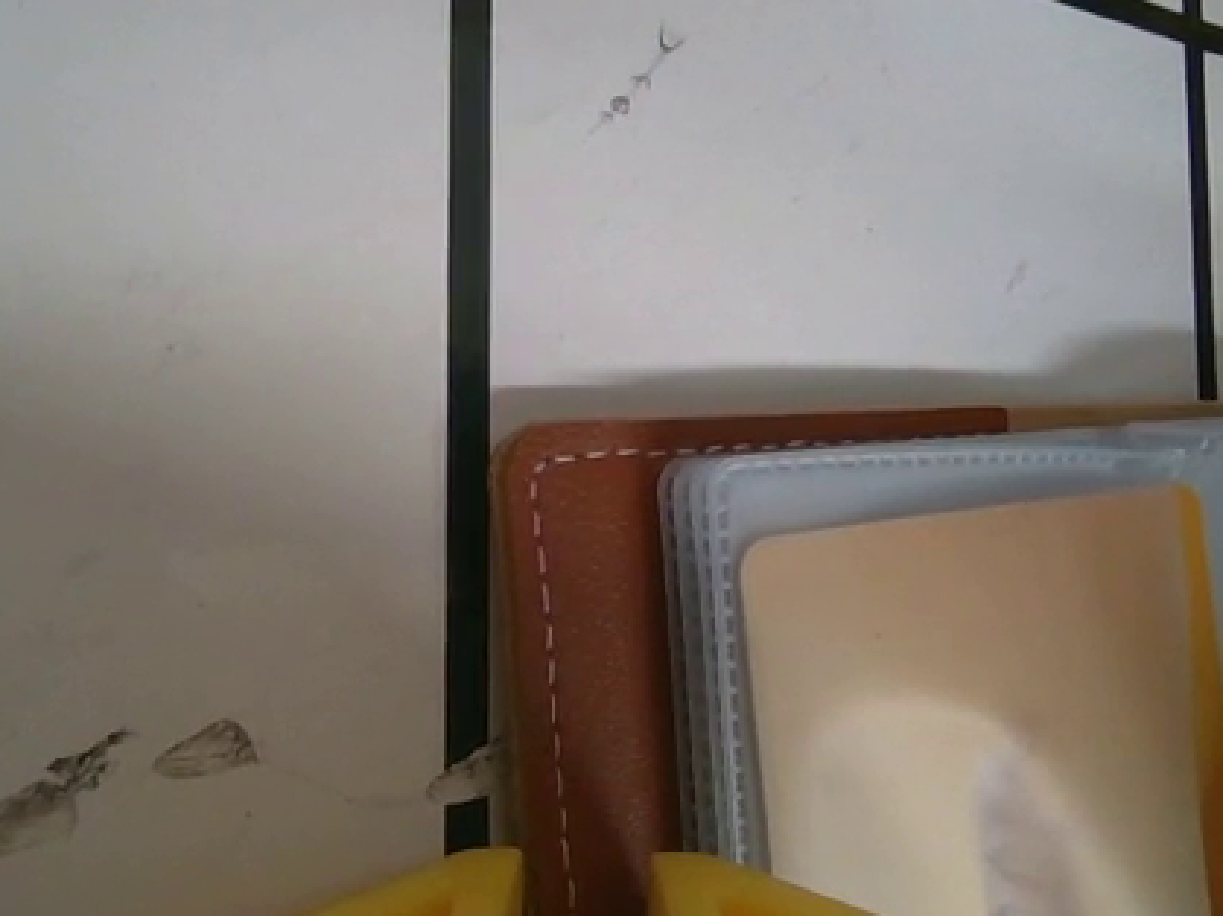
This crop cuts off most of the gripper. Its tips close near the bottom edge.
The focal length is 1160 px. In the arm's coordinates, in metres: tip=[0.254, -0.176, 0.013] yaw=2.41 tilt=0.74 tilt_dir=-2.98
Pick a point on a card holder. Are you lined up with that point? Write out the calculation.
Card holder: at (588, 625)
Going straight down, the gripper lands at: (592, 905)
Offset right in the image ≈ -0.002 m
Offset up in the image ≈ 0.023 m
Image right, in the arm's axes = (cos(yaw), sin(yaw)) = (cos(2.41), sin(2.41)) = (-0.744, 0.668)
Image up, in the arm's axes = (-sin(yaw), cos(yaw)) = (-0.668, -0.744)
Move = offset right · image right + offset up · image up = -0.002 · (-0.744, 0.668) + 0.023 · (-0.668, -0.744) = (-0.014, -0.018) m
Target = tip + move = (0.254, -0.176) + (-0.014, -0.018) = (0.240, -0.194) m
Distance to move = √((-0.014)² + (-0.018)²) = 0.023 m
Lined up (within 0.02 m)? 0.023 ≥ 0.02, so no
